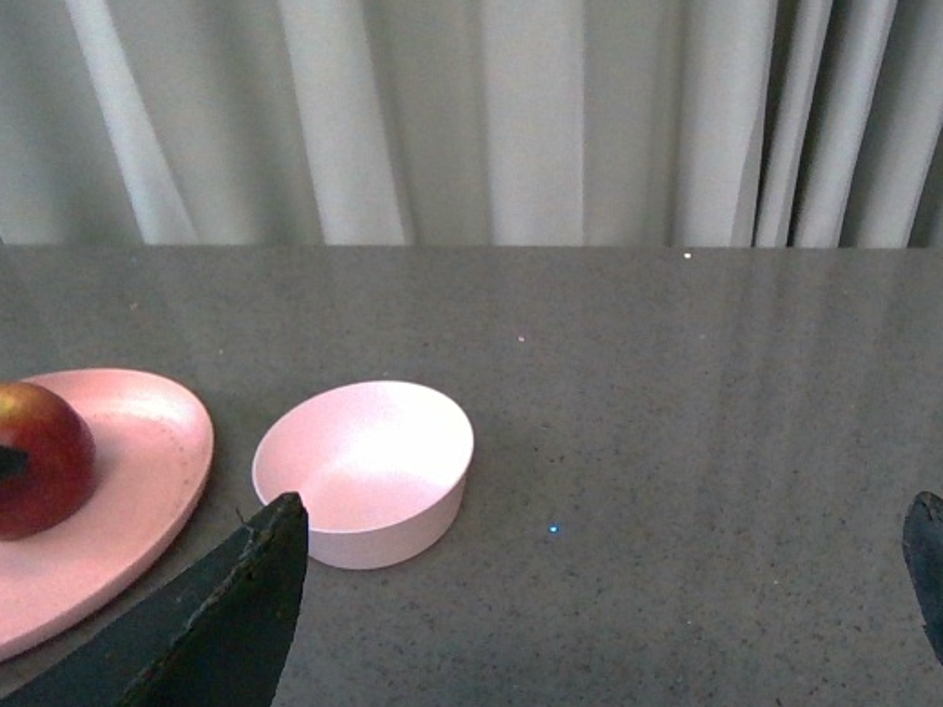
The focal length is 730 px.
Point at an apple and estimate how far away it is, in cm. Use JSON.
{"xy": [28, 441], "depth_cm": 38.4}
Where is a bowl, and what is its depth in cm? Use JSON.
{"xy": [374, 455], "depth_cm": 45.5}
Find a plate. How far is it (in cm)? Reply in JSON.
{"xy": [35, 586], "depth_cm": 37.1}
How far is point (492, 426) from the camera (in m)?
0.48
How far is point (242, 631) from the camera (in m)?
0.08
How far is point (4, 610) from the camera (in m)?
0.36
